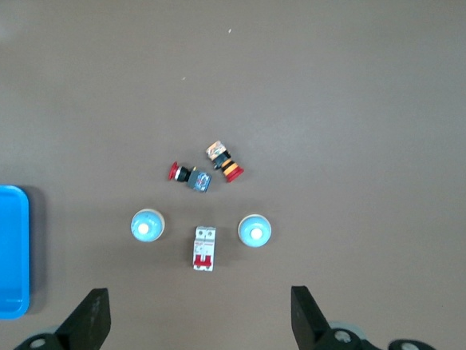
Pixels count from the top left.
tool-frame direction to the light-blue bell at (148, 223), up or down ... Down
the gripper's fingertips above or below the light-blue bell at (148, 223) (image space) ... Below
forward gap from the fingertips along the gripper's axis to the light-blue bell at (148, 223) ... 40.6 cm
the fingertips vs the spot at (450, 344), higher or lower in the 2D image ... Higher
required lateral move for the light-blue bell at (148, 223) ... Left
